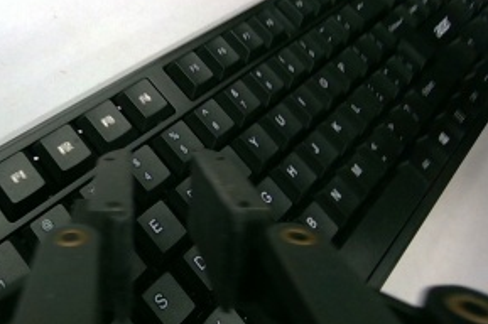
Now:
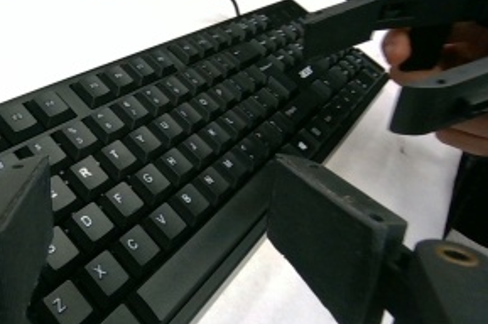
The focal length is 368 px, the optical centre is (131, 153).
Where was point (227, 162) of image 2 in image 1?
[355, 169]
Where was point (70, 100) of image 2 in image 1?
[166, 91]
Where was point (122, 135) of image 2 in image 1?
[231, 139]
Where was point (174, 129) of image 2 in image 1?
[292, 124]
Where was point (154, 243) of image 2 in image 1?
hidden
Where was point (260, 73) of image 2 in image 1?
[389, 34]
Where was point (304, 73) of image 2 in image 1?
[441, 28]
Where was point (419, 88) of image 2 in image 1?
out of view
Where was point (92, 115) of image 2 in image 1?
[194, 112]
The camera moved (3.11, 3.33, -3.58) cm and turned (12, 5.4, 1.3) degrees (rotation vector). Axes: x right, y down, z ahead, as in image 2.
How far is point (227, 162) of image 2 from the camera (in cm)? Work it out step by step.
In image 1: (355, 169)
Lens distortion: small
Corrected for the turn = (355, 169) rotated by (-12, -5.4, -1.3) degrees = (317, 241)
Parallax in x = 317 - 227 = 90 px
Pixels from centre = 317 - 131 = 186 px
Depth = (focal length · move right - pixels from centre · move ahead) / parallax = (368 · 3.11 - 186 · (-3.58)) / 90 = (1144.48 - (-665.88)) / 90 = 1810.36 / 90 = 20.1 cm
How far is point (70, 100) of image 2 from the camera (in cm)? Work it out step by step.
In image 1: (166, 91)
Lens distortion: small
Corrected for the turn = (166, 91) rotated by (-12, -5.4, -1.3) degrees = (130, 168)
Parallax in y = 168 - 100 = 68 px
Pixels from centre = 168 - 153 = 15 px
Depth = (focal length · move down - pixels from centre · move ahead) / parallax = (368 · 3.33 - 15 · (-3.58)) / 68 = (1225.44 - (-53.7)) / 68 = 1279.14 / 68 = 18.8 cm
